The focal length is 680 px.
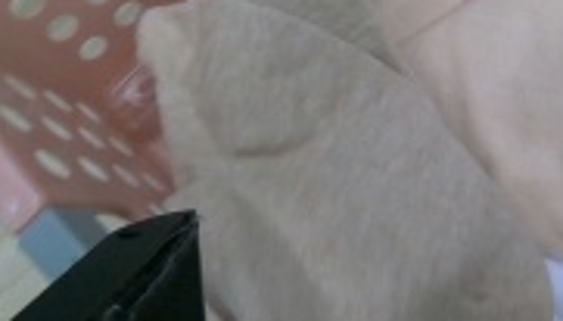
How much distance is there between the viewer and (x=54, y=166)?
0.17m

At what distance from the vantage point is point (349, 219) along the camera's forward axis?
6.68 inches

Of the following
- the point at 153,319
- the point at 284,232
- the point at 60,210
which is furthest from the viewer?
the point at 284,232

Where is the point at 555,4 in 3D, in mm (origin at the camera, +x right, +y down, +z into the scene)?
(78, -45, 187)

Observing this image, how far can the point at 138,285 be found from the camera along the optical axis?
0.270ft

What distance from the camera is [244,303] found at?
16.7 cm

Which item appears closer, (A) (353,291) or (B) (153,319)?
(B) (153,319)

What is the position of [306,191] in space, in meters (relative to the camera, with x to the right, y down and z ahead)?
(0.007, 0.008, 0.174)

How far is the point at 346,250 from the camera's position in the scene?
167mm

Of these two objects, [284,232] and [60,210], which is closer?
[60,210]

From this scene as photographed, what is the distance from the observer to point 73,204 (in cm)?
15.8

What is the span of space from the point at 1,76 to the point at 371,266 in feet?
0.34

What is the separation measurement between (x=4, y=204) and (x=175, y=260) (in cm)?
7.7

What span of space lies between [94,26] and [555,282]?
0.510 feet

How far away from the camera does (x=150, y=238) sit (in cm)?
9.2

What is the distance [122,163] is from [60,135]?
24mm

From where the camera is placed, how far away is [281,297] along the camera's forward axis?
16.6 centimetres

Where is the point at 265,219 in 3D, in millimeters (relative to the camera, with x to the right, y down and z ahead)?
(-3, 15, 174)

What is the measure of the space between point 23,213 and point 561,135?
13.5cm

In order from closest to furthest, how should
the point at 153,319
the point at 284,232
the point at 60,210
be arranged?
the point at 153,319
the point at 60,210
the point at 284,232

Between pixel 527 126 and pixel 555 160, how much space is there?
0.042 ft

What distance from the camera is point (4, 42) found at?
0.20 m
